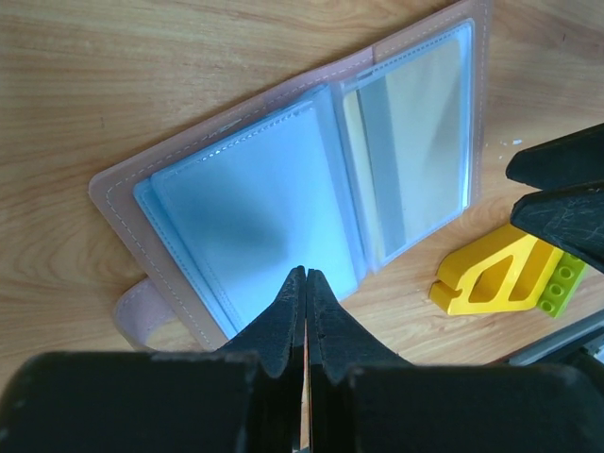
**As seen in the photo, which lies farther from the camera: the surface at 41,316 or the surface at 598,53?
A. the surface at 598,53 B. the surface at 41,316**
A.

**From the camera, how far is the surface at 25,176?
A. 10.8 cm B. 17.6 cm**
A.

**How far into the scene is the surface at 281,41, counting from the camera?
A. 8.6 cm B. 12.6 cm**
B.

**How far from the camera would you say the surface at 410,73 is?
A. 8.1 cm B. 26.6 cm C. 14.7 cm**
C.

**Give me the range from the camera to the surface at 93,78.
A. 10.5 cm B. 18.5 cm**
A.

